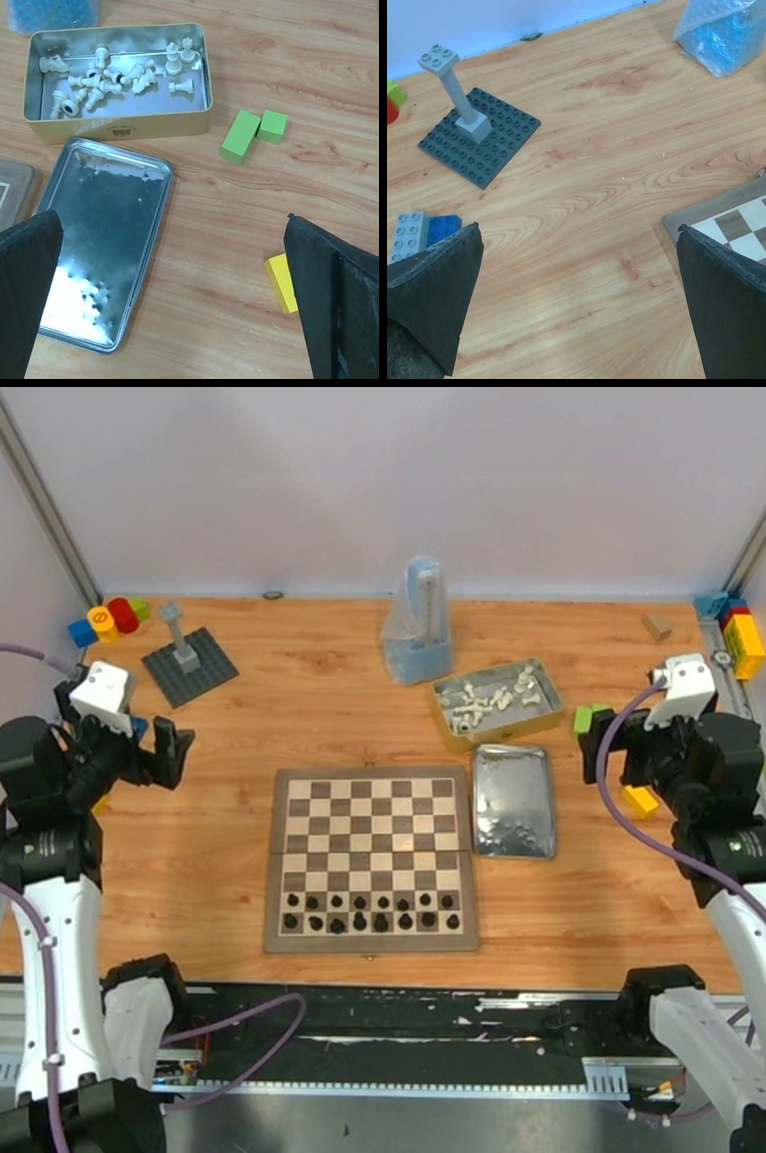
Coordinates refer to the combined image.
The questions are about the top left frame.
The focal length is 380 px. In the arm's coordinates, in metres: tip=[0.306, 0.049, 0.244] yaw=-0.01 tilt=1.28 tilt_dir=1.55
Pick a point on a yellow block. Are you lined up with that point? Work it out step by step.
Yellow block: pixel (279, 281)
Going straight down, the gripper lands at: (177, 288)
Gap right in the picture: about 0.093 m
Gap up in the picture: about 0.003 m
Picture right, in the arm's axes = (cos(yaw), sin(yaw)) = (cos(-0.01), sin(-0.01)) = (1.000, -0.010)
Picture up, in the arm's axes = (-sin(yaw), cos(yaw)) = (0.010, 1.000)
Move = gap right * picture right + gap up * picture up = 0.093 * (1.000, -0.010) + 0.003 * (0.010, 1.000) = (0.093, 0.002) m
New position = tip + move = (0.306, 0.049) + (0.093, 0.002) = (0.399, 0.051) m
Length of the move = sqrt(0.093^2 + 0.002^2) = 0.093 m
Lined up (within 0.02 m)? 0.093 >= 0.02, so no
